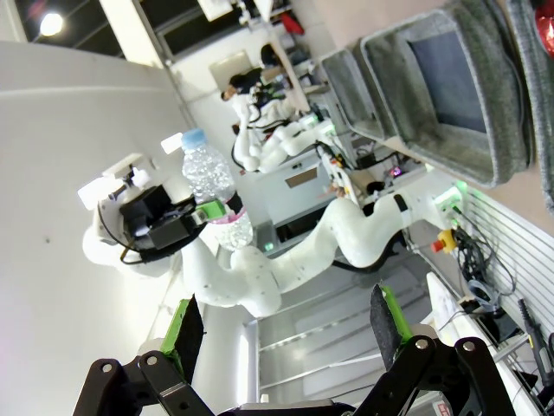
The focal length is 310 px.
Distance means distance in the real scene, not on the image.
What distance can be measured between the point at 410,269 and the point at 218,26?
5169mm

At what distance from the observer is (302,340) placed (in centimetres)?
350.4

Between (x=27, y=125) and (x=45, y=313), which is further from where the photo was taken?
(x=27, y=125)

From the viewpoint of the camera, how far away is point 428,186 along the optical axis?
2.778ft

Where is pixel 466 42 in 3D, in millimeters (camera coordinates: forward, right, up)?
(243, 195, 176)

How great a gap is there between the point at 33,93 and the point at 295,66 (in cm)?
203.3

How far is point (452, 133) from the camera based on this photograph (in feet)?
1.563

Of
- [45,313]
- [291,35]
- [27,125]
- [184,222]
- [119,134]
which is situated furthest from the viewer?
[291,35]

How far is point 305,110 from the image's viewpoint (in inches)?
94.28

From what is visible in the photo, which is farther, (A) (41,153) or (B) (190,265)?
(A) (41,153)

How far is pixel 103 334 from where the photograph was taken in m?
1.696

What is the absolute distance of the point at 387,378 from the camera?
8.6 centimetres

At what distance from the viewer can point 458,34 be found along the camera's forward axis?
0.797 ft

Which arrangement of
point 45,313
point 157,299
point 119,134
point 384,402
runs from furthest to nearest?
point 119,134, point 157,299, point 45,313, point 384,402

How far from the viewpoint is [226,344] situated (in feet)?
10.102

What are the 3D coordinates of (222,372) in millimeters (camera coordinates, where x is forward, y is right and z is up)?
(2738, -486, -1463)

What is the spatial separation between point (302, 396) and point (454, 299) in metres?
2.490

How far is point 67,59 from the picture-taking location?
7.588ft

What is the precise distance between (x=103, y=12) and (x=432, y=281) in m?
6.067

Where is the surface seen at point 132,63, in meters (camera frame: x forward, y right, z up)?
(3.832, -2.008, 2.185)

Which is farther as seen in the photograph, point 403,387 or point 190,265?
point 190,265

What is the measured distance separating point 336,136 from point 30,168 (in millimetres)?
2097

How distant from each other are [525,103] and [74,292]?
211.1 centimetres
